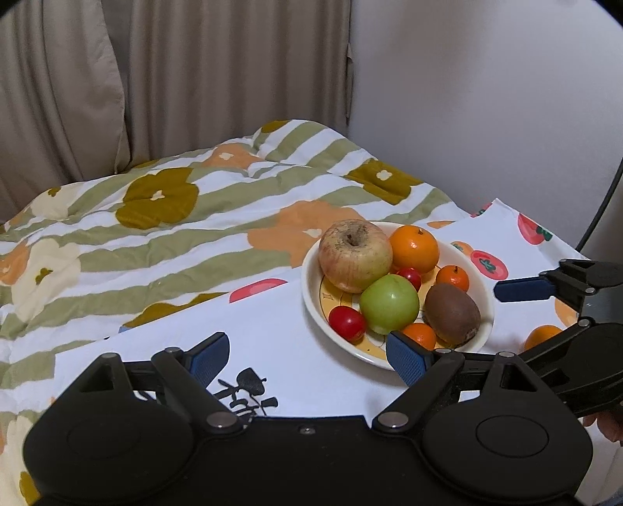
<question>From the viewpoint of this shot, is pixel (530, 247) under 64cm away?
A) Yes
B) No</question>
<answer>A</answer>
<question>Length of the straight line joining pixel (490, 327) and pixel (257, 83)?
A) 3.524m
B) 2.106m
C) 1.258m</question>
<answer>C</answer>
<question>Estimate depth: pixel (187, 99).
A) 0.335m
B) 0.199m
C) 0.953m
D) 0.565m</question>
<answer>C</answer>
